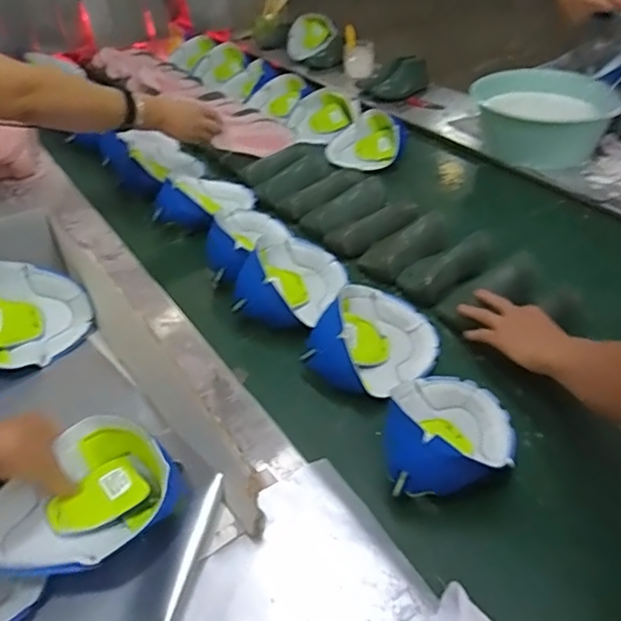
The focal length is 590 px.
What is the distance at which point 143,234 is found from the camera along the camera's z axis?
3.693 ft

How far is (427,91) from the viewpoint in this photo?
160.1 centimetres

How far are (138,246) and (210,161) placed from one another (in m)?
0.349

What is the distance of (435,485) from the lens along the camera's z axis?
60.9 cm

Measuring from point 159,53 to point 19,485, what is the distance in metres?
1.823

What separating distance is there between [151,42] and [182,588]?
1.930 meters

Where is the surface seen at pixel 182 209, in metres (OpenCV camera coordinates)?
(-0.233, -0.186, 1.070)

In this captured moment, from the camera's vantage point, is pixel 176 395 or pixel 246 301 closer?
pixel 176 395

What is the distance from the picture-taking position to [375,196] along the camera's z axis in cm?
110.2

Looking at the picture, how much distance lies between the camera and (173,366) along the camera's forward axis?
0.681 m

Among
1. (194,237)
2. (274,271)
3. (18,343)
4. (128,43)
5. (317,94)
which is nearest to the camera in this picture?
(18,343)

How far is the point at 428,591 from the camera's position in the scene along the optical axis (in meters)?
0.552

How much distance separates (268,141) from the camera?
129.7 centimetres

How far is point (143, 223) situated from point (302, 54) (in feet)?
3.265

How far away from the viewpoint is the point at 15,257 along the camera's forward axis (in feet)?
2.716

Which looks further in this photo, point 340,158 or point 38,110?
point 340,158

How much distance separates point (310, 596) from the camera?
0.546 meters

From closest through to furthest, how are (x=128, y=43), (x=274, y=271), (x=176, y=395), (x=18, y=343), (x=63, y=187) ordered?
(x=176, y=395), (x=18, y=343), (x=274, y=271), (x=63, y=187), (x=128, y=43)

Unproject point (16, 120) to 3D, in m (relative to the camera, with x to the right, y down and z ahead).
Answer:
(-0.475, -0.308, 0.943)

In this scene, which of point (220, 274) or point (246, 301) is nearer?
point (246, 301)

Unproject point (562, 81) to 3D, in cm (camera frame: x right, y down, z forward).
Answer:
(57.8, -52.5, 131.0)

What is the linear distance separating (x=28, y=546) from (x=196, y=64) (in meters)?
1.574

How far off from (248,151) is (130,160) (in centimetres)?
25.1
